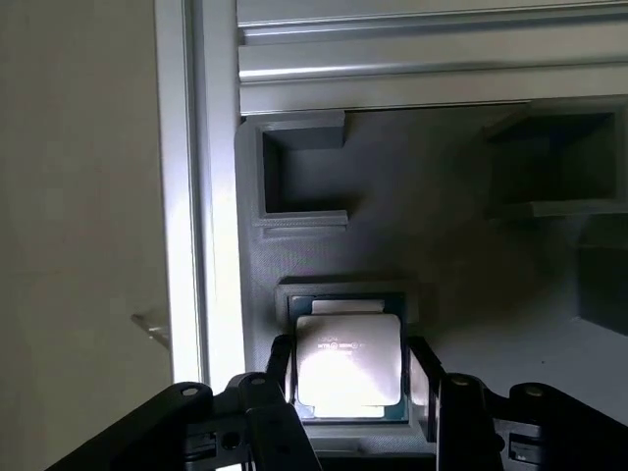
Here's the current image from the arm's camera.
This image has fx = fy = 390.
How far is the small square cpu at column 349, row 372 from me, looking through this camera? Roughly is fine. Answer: 15 centimeters
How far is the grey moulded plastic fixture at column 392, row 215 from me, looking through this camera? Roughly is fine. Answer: 16 centimeters
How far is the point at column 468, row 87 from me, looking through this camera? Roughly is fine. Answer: 17 centimeters
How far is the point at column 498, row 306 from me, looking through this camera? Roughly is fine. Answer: 16 centimeters
